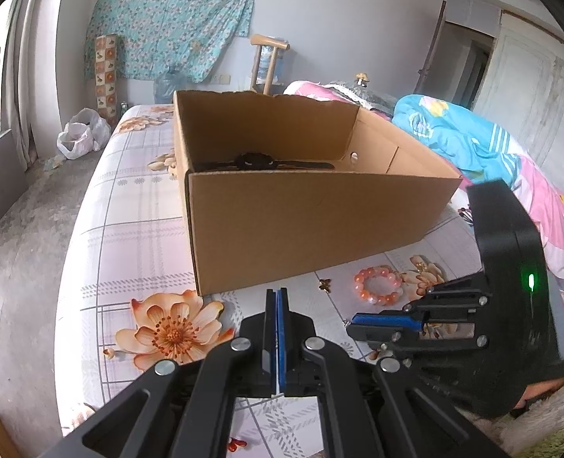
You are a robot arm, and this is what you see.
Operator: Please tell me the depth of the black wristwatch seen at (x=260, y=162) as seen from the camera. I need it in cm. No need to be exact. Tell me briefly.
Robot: Close to 33cm.
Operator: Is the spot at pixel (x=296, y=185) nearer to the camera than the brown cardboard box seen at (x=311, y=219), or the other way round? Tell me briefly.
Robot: It's the spot at pixel (x=296, y=185).
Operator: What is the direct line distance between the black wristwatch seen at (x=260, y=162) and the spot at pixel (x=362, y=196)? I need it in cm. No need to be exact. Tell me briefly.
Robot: Looks like 20cm.
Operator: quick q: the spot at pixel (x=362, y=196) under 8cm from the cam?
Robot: no
